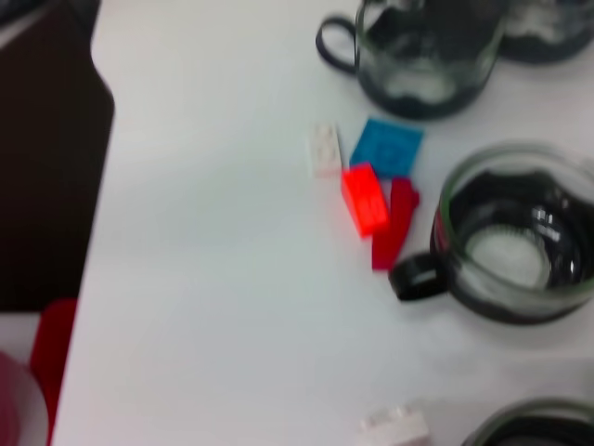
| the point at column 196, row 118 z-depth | 33.0cm |
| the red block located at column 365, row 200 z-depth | 28.0cm |
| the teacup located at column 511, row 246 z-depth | 27.4cm |
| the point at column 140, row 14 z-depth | 37.9cm |
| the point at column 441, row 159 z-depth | 30.2cm |
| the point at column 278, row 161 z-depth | 31.0cm |
